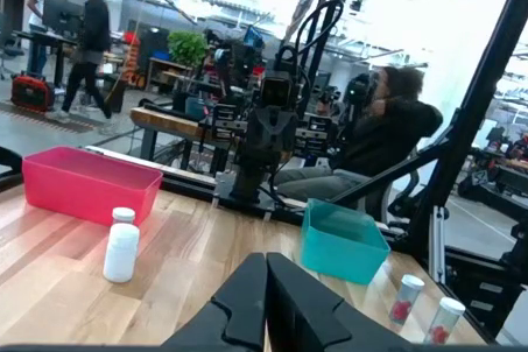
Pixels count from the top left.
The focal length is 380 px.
Moving sideways, through which edge could the white bottle located at (124, 232) leave the frame only after the longer trip: left or right?

right

Suppose the photo fades out column by column, beginning on the left. Is the white bottle located at (124, 232) gone before the middle of the picture?

yes

Hit the white cap located at (412, 280) from its right side, as seen in the image: would it move toward the picture's middle?

yes

